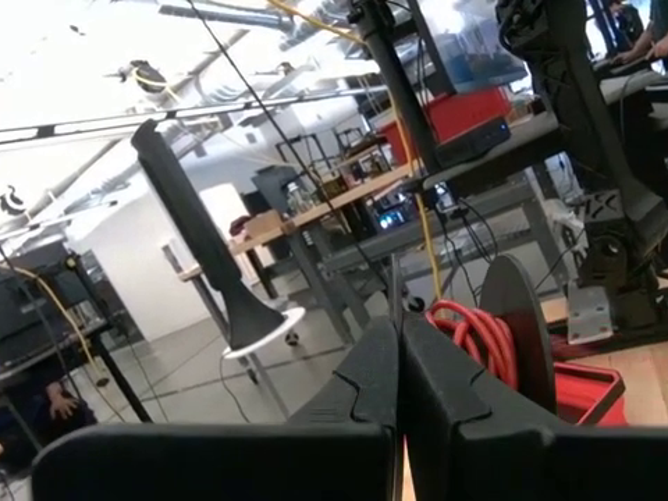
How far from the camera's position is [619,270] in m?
0.470

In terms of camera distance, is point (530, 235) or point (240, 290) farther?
point (530, 235)

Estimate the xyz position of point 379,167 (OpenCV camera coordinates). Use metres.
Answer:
(0.246, -0.444, 2.421)

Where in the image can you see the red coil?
[480, 341]

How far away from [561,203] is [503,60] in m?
1.542

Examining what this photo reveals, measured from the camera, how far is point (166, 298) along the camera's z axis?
508.1cm

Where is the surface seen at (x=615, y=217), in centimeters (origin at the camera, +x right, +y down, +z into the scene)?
(29.2, -3.4, 44.9)

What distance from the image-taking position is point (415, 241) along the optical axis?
2.411 metres

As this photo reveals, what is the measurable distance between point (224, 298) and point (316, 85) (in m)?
4.106

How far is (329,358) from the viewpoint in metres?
3.167

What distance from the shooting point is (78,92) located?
4.029m

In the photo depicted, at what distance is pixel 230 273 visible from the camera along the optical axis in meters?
1.888

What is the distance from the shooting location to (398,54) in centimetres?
97.5

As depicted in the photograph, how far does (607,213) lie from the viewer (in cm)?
45.8

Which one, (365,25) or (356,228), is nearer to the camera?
(365,25)

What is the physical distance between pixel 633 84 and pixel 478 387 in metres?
0.919

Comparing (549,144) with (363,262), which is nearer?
(549,144)

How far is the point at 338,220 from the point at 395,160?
22.20 inches
